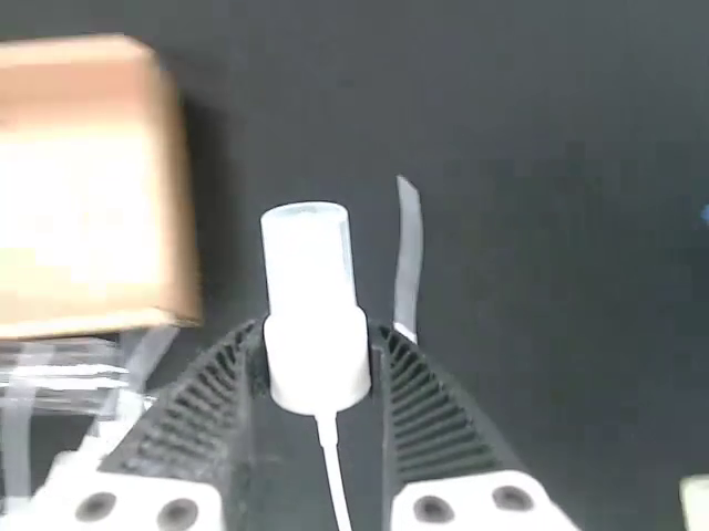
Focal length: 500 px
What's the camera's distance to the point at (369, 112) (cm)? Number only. 33.6
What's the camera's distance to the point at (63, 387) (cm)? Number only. 31.3
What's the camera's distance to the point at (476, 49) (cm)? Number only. 34.1
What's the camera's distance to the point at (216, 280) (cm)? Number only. 32.3
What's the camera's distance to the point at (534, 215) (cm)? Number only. 32.9
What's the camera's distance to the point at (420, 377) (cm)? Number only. 10.8
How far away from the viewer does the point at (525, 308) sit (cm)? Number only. 32.3
